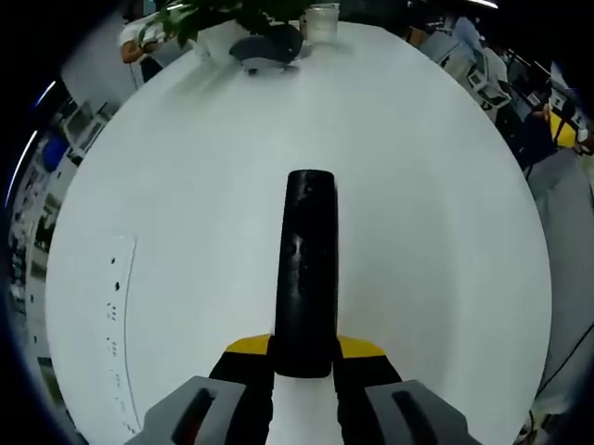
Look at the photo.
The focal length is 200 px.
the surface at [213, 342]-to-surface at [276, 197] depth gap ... 37 millimetres
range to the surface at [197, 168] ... 182 millimetres
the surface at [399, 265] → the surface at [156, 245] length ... 223 millimetres
